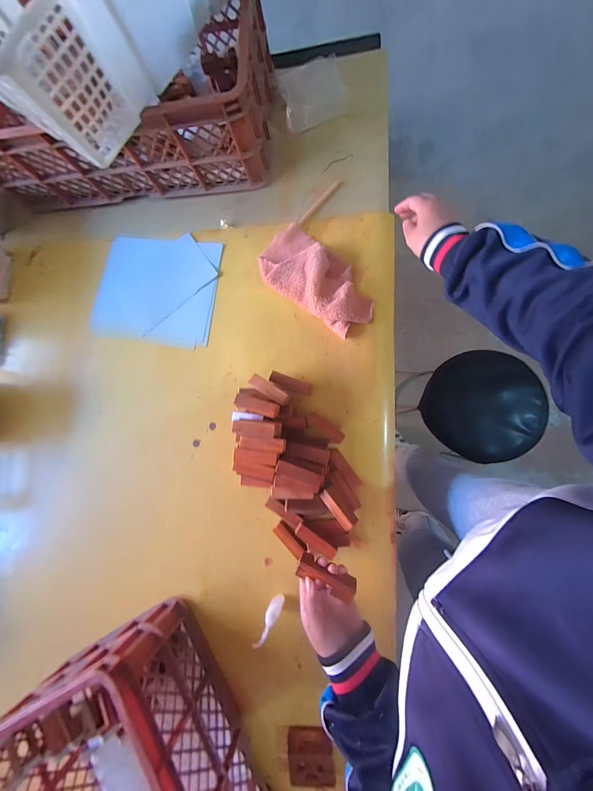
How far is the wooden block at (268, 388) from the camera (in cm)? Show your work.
Edge pixels: (251, 377), (287, 403)
Physical size: about 8.1 cm
Apparent size = sqrt((287 - 251)^2 + (403 - 377)^2) = 44 px
Focal length: about 290 px
Depth = focal length * physical size / apparent size = 290 * 8.1 / 44 = 53.4 cm
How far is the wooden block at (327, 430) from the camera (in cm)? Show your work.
Edge pixels: (306, 418), (344, 438)
Physical size: about 8.4 cm
Apparent size = sqrt((344 - 306)^2 + (438 - 418)^2) = 43 px
Depth = focal length * physical size / apparent size = 290 * 8.4 / 43 = 56.7 cm
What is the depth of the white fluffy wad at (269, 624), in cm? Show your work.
Edge pixels: (281, 594), (257, 649)
Physical size: about 10.1 cm
Apparent size = sqrt((281 - 257)^2 + (649 - 594)^2) = 60 px
Depth = focal length * physical size / apparent size = 290 * 10.1 / 60 = 48.8 cm
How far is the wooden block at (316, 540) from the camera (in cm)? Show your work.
Edge pixels: (295, 527), (334, 557)
Physical size: about 8.7 cm
Apparent size = sqrt((334 - 295)^2 + (557 - 527)^2) = 49 px
Depth = focal length * physical size / apparent size = 290 * 8.7 / 49 = 51.5 cm
